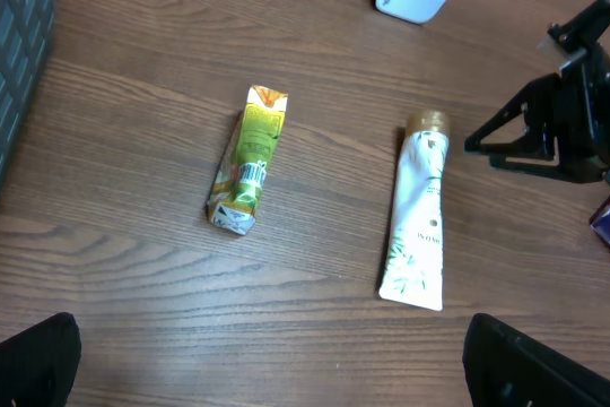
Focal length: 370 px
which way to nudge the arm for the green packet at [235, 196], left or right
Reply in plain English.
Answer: Left.
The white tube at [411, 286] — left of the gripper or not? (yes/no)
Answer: No
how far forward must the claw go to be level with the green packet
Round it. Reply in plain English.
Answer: About 0.21 m, forward only.
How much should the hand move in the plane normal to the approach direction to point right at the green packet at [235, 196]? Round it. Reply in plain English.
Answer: Move the gripper 0.03 m to the left and 0.06 m down.
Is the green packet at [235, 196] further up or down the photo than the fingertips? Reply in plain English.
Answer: The green packet at [235, 196] is further up in the photo.
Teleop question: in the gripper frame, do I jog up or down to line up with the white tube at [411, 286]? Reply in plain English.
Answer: In the end effector's frame, pointing straight at the white tube at [411, 286] requires the gripper to move down.
